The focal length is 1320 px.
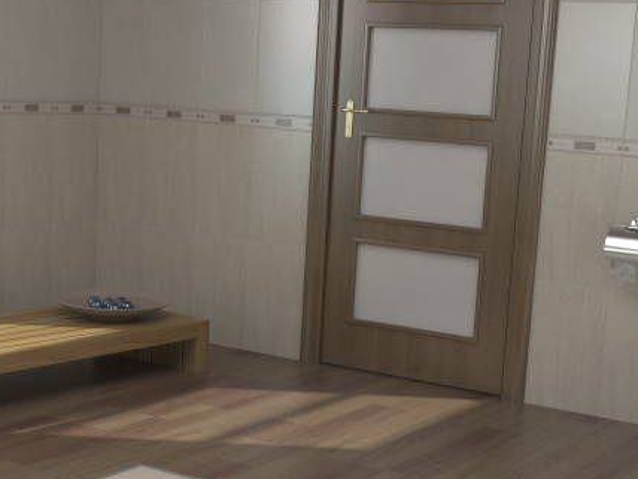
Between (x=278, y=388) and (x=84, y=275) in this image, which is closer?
(x=278, y=388)

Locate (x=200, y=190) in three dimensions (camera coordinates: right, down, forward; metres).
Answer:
(-0.54, -0.22, 6.07)

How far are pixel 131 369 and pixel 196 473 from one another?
1459 mm

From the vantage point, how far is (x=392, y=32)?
5.52m

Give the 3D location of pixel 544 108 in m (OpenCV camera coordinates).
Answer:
(0.87, -0.50, 5.14)

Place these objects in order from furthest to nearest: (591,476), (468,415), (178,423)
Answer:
(468,415)
(178,423)
(591,476)

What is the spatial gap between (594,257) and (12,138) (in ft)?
8.51

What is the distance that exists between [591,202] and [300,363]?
1.49 metres

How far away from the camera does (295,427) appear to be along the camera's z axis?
4721 millimetres

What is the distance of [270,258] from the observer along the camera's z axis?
5.89m

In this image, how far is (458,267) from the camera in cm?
544

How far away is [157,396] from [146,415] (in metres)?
0.30

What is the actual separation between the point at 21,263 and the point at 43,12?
1128 millimetres

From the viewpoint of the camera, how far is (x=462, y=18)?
5.33 meters

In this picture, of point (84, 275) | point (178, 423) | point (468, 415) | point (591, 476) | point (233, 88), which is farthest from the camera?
point (84, 275)

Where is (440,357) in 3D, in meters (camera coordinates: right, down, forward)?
(0.51, 0.49, 5.49)

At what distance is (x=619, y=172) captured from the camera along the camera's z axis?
5021 mm

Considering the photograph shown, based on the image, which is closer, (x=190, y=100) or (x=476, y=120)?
(x=476, y=120)

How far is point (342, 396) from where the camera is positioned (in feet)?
17.2

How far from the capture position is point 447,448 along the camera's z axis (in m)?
4.56

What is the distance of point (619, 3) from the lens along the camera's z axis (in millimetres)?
4981

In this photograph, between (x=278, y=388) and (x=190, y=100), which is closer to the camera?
(x=278, y=388)

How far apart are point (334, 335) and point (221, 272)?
2.11 ft
